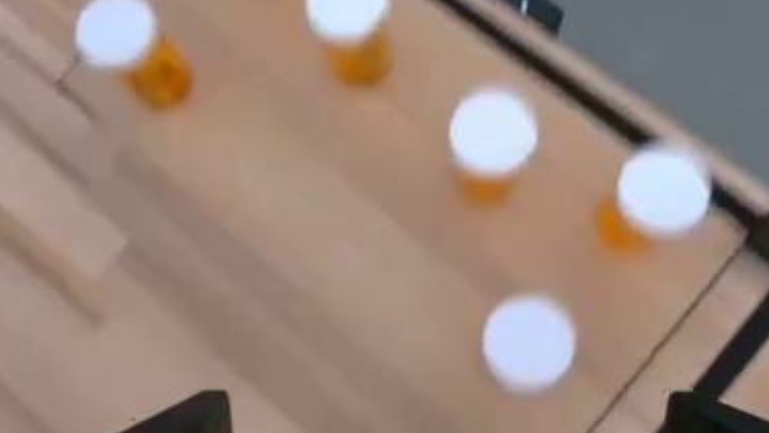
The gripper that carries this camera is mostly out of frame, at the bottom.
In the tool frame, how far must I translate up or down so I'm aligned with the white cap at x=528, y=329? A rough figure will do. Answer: down by 72 millimetres
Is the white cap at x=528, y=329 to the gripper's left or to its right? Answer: right
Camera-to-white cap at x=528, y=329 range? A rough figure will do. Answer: 328 millimetres
